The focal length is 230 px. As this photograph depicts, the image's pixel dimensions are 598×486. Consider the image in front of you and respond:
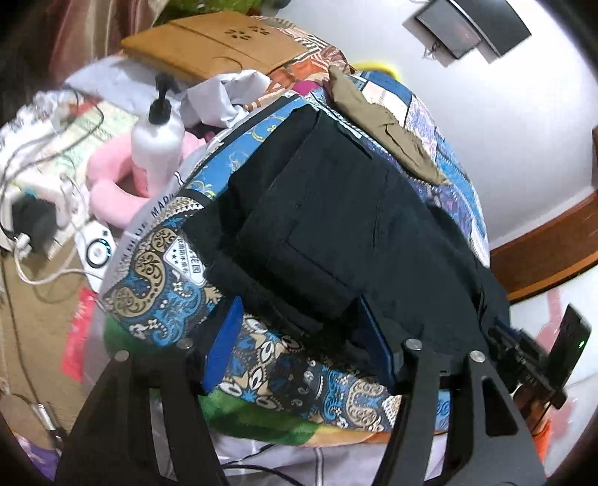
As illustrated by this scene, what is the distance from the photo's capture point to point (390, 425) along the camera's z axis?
0.121m

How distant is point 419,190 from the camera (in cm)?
42.9

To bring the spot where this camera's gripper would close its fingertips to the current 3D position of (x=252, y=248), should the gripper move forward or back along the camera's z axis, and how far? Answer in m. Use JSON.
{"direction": "back", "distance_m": 0.019}

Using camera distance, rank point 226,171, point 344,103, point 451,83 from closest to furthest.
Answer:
1. point 226,171
2. point 344,103
3. point 451,83

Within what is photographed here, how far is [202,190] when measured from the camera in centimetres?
13.7

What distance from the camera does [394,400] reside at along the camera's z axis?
132 millimetres

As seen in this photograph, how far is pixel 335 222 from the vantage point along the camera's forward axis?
0.473 ft

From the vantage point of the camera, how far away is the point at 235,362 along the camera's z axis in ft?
0.348

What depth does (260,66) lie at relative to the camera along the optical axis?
0.397m

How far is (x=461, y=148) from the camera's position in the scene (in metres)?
1.421

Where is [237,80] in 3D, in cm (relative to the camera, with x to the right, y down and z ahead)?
(-9.7, -25.0, 28.5)

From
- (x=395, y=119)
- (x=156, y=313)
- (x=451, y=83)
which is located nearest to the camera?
(x=156, y=313)

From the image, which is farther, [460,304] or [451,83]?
[451,83]

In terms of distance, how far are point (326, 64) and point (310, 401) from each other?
1075mm

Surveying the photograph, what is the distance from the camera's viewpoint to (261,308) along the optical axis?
119mm

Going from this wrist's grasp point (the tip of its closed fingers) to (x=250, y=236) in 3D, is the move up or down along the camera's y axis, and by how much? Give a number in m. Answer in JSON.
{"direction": "up", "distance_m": 0.037}

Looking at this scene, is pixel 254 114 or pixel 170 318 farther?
pixel 254 114

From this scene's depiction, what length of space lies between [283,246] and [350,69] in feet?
3.563

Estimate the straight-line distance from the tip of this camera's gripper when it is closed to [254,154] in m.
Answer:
0.093

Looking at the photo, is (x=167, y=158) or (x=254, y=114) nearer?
(x=254, y=114)

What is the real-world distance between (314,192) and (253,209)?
47 mm

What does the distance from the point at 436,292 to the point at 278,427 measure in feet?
0.577

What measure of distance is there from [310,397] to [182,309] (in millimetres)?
90

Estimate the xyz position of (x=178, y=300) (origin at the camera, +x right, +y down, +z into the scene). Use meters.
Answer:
(-0.061, 0.030, 0.101)

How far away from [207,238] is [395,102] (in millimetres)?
775

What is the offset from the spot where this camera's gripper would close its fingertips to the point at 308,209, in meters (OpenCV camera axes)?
(0.005, -0.053, 0.001)

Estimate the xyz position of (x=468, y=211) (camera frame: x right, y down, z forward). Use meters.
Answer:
(0.470, -0.083, 0.512)
